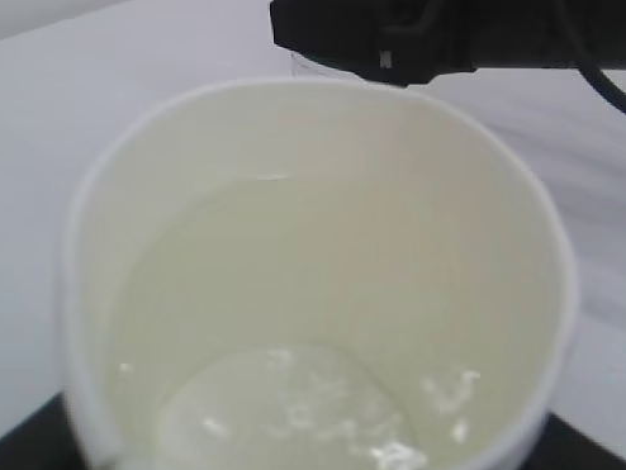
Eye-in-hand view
How much depth separates the surface at (527, 446) from the surface at (13, 335)?
Answer:
5.2in.
Next: the surface at (23, 456) or the surface at (388, 9), which is closer to the camera?
Answer:
The surface at (23, 456).
which is nearer, the surface at (6, 425) or the surface at (602, 337)
Answer:
The surface at (6, 425).
is the surface at (472, 100) further away than 30in from cam
Answer:
No.
How far apart are the surface at (13, 335) and the surface at (6, 425) in real space, point to point?
Answer:
1.5in.
What's the straight distance from the surface at (472, 100) over to the surface at (527, 446)?
Answer:
13.1in.
